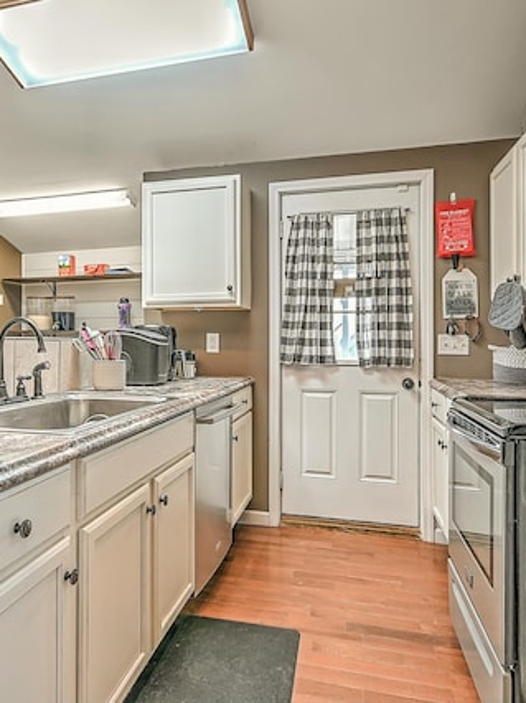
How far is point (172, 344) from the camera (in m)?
2.898
